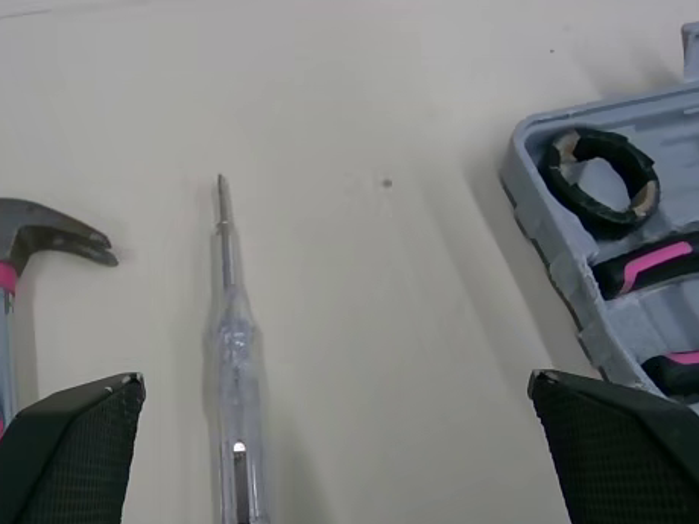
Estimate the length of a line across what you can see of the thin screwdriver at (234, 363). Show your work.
True size ~ 1.2 cm
Opposite edges: (219, 364), (257, 362)
Size in the image = sqrt((257 - 219)**2 + (364 - 362)**2) = 38 px
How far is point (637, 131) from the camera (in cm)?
22.7
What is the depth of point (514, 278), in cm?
21.0
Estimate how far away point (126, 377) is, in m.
0.097
